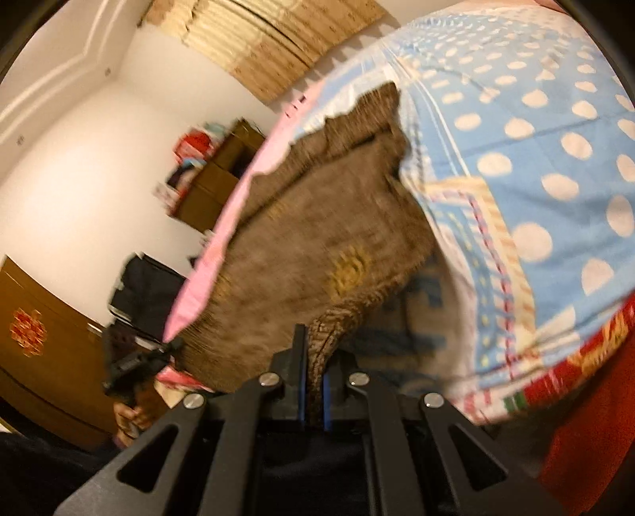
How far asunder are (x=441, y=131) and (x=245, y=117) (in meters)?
2.503

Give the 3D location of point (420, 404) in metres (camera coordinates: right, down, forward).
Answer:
(0.033, 0.041, 0.060)

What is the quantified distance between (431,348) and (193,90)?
2.784 meters

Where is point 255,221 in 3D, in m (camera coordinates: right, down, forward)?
(-0.095, -0.084, 0.404)

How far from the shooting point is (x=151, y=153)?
178.5 cm

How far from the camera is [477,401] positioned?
8.9 centimetres

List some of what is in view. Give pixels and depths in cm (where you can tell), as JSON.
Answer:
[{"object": "shelf", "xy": [222, 171], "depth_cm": 175.8}, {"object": "blue dotted quilt", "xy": [536, 159]}, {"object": "garment", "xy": [318, 246], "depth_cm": 22.9}]

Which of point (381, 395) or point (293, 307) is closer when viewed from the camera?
point (381, 395)

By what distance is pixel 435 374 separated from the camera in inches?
4.47

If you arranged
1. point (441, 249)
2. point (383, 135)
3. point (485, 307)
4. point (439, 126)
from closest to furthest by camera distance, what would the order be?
point (485, 307) < point (441, 249) < point (439, 126) < point (383, 135)

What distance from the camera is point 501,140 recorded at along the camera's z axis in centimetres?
11.3

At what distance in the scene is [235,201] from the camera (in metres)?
0.610

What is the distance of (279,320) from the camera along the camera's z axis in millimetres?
222

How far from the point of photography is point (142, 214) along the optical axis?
1.676m

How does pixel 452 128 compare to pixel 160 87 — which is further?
pixel 160 87

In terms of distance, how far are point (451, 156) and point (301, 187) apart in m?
0.224

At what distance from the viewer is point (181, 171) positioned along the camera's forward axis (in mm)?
1726

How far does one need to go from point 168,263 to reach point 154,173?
2.911 ft
